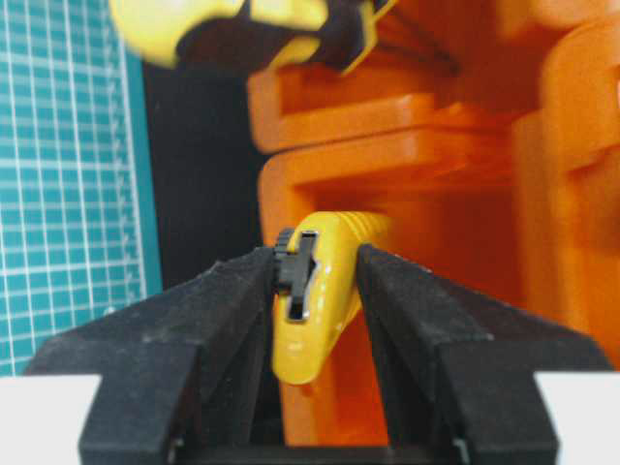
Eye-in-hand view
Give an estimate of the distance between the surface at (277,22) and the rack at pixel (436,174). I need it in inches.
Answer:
3.7 in
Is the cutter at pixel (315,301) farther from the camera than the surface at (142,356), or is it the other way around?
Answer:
the cutter at pixel (315,301)
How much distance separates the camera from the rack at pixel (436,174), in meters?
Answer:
0.227 m
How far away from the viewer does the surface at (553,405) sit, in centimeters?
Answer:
7.7 cm
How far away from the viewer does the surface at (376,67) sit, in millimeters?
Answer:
280 mm
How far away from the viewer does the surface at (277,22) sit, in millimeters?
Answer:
157 mm
